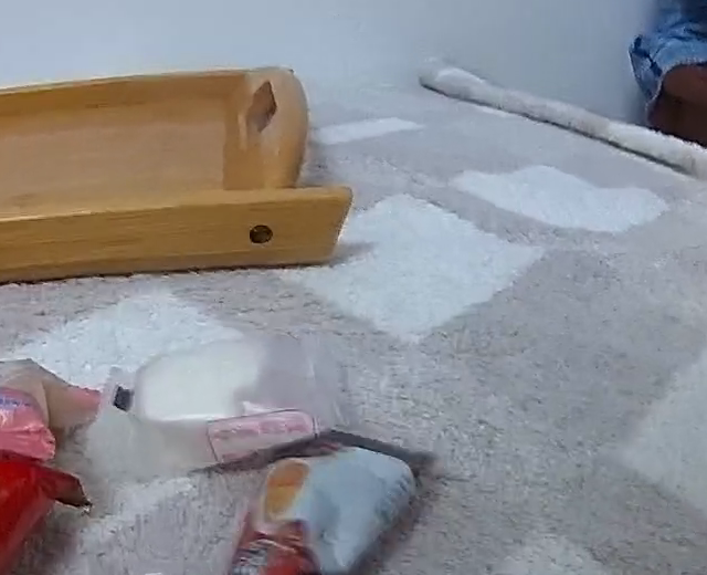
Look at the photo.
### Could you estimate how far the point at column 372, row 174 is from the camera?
0.399 m

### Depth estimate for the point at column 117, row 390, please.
0.226 m

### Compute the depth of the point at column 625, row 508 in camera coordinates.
0.199 m

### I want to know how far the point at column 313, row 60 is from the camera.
0.719 m

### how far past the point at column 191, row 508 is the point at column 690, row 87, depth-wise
0.451 m

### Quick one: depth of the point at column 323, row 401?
0.202 m

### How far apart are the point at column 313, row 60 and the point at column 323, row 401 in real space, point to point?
0.567 m

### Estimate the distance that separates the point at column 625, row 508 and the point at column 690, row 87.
0.540 m

